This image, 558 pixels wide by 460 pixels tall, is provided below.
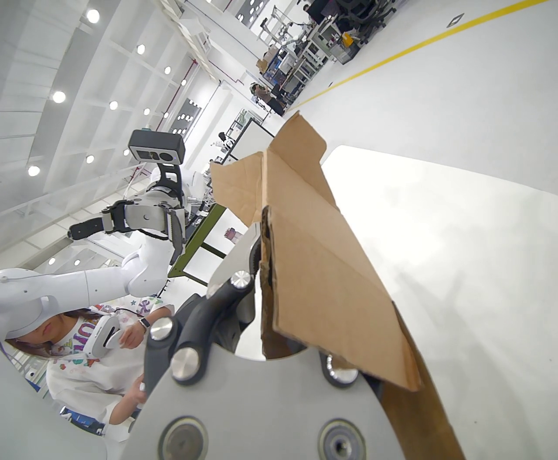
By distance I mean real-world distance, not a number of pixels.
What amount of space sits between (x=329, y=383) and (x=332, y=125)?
255.8 centimetres

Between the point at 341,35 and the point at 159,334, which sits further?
the point at 341,35

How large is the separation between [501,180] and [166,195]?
43.6 centimetres

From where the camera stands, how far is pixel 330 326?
6.4 cm

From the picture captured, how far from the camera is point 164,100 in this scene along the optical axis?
5.88 meters

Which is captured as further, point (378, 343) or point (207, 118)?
point (207, 118)

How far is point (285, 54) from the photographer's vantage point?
13.849ft

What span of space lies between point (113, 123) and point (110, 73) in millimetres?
1175

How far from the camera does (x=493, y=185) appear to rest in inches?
8.35

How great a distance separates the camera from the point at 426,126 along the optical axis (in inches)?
46.16

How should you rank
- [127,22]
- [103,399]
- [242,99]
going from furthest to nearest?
[242,99], [127,22], [103,399]

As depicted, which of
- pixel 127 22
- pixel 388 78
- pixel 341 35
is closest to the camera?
pixel 388 78

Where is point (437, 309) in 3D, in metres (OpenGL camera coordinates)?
(0.166, -0.098, -0.201)

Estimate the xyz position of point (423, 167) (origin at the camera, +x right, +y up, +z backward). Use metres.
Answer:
(0.220, 0.070, -0.301)

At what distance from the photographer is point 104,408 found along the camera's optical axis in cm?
65.9

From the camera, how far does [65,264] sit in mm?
4175

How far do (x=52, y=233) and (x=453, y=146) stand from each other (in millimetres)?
6628

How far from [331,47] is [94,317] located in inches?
161.79

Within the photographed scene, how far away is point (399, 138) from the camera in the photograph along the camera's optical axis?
4.319 feet

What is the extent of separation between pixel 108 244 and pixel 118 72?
369.4 cm

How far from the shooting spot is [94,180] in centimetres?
507.0

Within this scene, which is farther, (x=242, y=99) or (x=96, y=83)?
(x=242, y=99)

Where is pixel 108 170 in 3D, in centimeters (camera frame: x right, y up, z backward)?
(-458.8, 121.5, -546.5)
